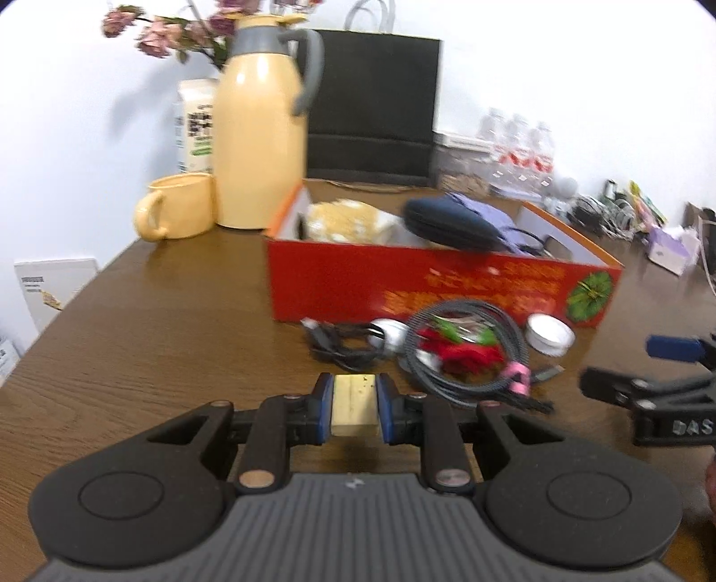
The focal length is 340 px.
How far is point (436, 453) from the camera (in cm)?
6.9
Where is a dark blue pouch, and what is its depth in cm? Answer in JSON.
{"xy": [452, 224], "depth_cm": 20.9}
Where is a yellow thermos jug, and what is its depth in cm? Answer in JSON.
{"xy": [259, 134], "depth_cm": 38.3}
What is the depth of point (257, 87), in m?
0.354
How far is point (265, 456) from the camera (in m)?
0.066
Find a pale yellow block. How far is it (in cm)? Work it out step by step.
Location: (353, 405)
Edges: (352, 374), (355, 437)
Size in pixels = sqrt((355 - 352)^2 + (437 - 374)^2) = 63 px
Physical size ≈ 2.5 cm
Distance = focal length * physical size / size in pixels = 340 * 2.5 / 63 = 13.5 cm
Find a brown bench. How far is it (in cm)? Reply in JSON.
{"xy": [156, 322], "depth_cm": 25.0}
